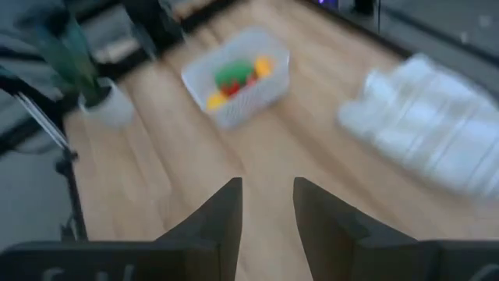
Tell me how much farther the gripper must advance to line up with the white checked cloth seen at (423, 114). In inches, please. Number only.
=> 12.1
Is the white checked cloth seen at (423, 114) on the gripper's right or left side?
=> right
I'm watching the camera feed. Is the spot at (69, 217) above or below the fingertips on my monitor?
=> below
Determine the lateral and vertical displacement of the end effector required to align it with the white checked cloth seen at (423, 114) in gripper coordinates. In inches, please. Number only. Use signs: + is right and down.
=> [11.0, 1.8]
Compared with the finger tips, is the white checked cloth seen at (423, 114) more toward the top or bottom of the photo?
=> top
